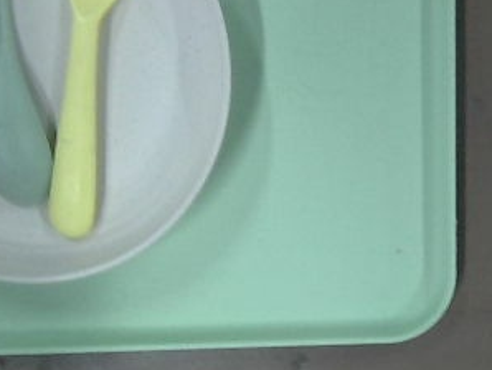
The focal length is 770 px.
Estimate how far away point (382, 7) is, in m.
0.365
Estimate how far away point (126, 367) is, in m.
0.402
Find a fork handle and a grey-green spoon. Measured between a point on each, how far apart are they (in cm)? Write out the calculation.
Fork handle: at (76, 172), depth: about 36.7 cm
Grey-green spoon: at (14, 149), depth: about 36.9 cm
Difference in the image plane: about 3.3 cm
Depth difference = 36.9 - 36.7 = 0.2 cm
Distance = sqrt(difference in the image plane^2 + depth difference^2) = sqrt(3.3^2 + 0.2^2) = 3.3 cm
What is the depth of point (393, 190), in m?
0.382
